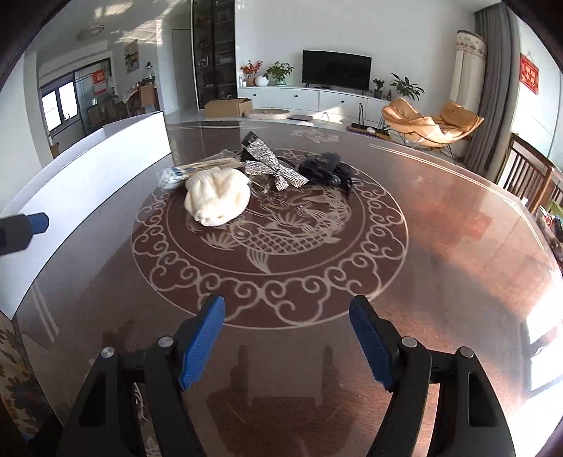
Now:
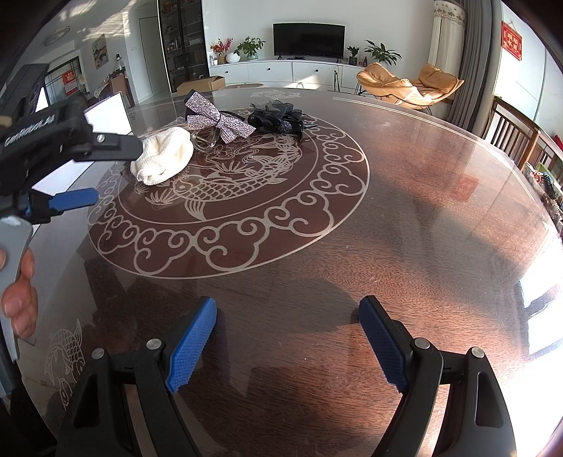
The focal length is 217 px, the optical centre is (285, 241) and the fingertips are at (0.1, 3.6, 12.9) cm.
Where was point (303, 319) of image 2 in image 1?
[359, 366]
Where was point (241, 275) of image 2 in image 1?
[309, 329]
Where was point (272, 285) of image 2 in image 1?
[334, 338]
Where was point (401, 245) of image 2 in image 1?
[432, 306]
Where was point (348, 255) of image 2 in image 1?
[392, 314]
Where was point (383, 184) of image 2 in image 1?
[419, 247]
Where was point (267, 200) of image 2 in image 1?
[325, 259]
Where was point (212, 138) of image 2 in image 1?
[265, 183]
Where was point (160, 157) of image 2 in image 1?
[221, 200]
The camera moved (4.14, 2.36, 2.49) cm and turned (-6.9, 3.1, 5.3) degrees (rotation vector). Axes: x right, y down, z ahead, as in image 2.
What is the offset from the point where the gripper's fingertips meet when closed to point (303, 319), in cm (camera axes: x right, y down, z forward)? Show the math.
In image 1: (359, 366)
Lens distortion: too large to triangulate
Depth ≈ 11.4 cm
Right of the camera ≈ 1.0 cm
Down from the camera ≈ 4.3 cm
From the fingertips = (right, down, depth) - fingertips = (1.0, 4.3, 11.4) - (0.1, 3.6, 12.9) = (0.9, 0.7, -1.5) cm
Between the fingers? yes
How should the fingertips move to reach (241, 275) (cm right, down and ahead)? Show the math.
In image 1: (309, 329)
Lens distortion: small
Corrected for the turn = (309, 329) rotated by (6.9, -3.1, -5.3) degrees = (303, 298)
Disparity in x = 303 - 241 = 62 px
Pixels from centre = 303 - 285 = 18 px
Depth = (focal length * move right - pixels from centre * move ahead) / disparity = (217 * 4.14 - 18 * 2.49) / 62 = (898.38 - 44.82) / 62 = 853.56 / 62 = 13.8 cm
Right of the camera = (x - centre x) * depth / focal length = (241 - 285) * 13.8 / 217 = -2.8 cm
Down from the camera = (y - centre y) * depth / focal length = (275 - 241) * 13.8 / 217 = 2.2 cm
From the fingertips = (right, down, depth) - fingertips = (-2.8, 2.2, 13.8) - (0.1, 3.6, 12.9) = (-2.9, -1.4, 0.9) cm
Between the fingers? maybe
